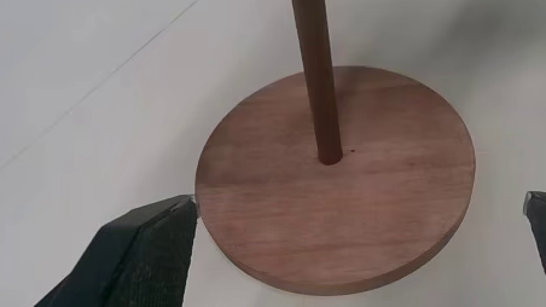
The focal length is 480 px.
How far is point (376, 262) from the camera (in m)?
0.199
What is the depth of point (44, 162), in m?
0.283
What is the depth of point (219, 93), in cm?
29.7
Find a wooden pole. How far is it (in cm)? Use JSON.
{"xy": [314, 56], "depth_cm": 18.8}
